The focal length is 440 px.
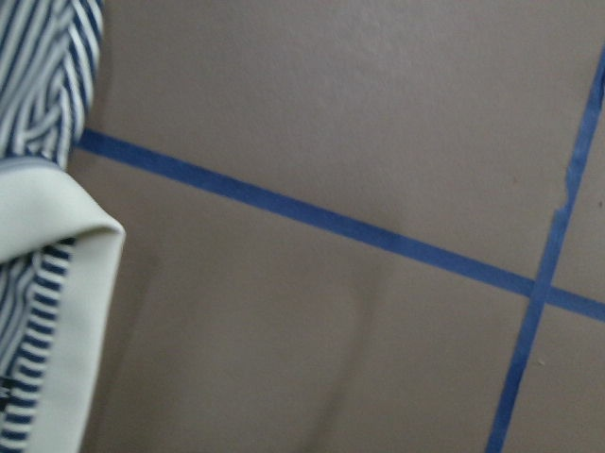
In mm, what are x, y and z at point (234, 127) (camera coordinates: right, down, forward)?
(-32, -46, 205)

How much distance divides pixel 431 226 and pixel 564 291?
0.088 m

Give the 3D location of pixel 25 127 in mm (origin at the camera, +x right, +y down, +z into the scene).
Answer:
(-113, -40, 178)

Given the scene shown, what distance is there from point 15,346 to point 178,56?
14.4 centimetres

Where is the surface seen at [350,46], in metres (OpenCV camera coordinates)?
(0.023, -0.088, 0.216)

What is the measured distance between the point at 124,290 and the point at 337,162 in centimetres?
11.6

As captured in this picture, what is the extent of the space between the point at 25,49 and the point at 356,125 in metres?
0.147

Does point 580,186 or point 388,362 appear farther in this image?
point 580,186

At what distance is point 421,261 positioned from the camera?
225mm

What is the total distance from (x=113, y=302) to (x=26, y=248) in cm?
4.1

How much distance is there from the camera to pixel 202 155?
202mm

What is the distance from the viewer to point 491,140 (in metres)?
0.232

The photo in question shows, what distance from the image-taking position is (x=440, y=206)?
0.227 m

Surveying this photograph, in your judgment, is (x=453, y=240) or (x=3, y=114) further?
(x=453, y=240)

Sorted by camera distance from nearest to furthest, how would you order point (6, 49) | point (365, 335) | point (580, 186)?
point (6, 49), point (365, 335), point (580, 186)

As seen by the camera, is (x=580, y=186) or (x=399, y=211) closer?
(x=399, y=211)

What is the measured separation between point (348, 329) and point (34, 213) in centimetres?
14.9

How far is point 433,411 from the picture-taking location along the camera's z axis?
22.8 cm

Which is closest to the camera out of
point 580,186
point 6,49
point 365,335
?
point 6,49

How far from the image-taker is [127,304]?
0.196m

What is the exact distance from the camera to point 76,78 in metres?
0.182

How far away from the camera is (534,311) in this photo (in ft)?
0.784

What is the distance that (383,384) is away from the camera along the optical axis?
0.729ft
